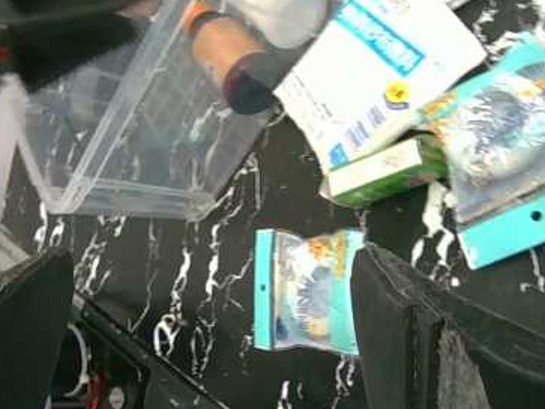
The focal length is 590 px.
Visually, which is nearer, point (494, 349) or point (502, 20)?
point (494, 349)

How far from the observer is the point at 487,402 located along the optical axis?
7.4 cm

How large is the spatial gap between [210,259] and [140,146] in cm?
11.5

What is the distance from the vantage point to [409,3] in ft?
1.077

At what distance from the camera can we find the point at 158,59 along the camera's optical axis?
1.049ft

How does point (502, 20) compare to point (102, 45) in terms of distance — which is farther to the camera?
point (102, 45)

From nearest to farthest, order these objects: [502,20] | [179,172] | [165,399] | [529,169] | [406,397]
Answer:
[406,397] < [529,169] < [502,20] < [179,172] < [165,399]

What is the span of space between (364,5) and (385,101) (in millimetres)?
63

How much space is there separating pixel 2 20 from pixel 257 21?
152mm

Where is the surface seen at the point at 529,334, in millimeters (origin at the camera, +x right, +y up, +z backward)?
(39, -20, -91)

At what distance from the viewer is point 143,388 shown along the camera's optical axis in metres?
0.488

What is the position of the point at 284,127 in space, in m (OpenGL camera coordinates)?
(0.008, 0.053, -0.408)

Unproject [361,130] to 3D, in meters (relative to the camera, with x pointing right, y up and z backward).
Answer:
(0.050, 0.043, -0.340)

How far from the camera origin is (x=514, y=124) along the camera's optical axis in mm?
282

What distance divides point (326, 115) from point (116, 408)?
0.318 meters

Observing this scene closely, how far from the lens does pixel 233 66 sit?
0.370 m

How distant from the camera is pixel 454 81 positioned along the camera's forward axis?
30.2 cm

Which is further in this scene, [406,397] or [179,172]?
[179,172]

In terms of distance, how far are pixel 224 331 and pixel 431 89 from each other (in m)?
0.225

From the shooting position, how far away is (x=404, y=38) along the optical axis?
0.325 metres

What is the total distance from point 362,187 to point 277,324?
4.66 inches

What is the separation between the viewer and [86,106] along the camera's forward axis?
0.479m

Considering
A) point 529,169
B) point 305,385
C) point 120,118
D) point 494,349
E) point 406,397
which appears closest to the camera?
point 494,349
